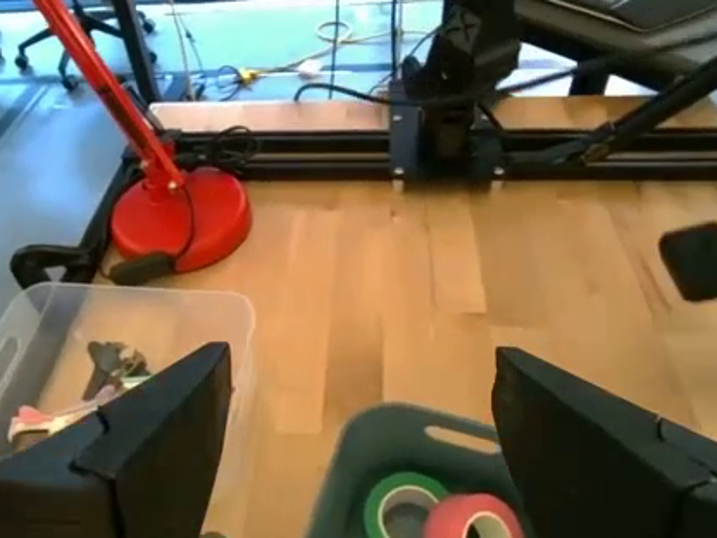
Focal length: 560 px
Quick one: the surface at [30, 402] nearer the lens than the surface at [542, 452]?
no
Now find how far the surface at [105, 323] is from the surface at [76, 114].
about 233.3 centimetres
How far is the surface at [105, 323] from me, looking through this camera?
about 48.7 centimetres
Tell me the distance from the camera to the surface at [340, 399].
about 45.0 centimetres
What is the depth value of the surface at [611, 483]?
about 7.3 centimetres
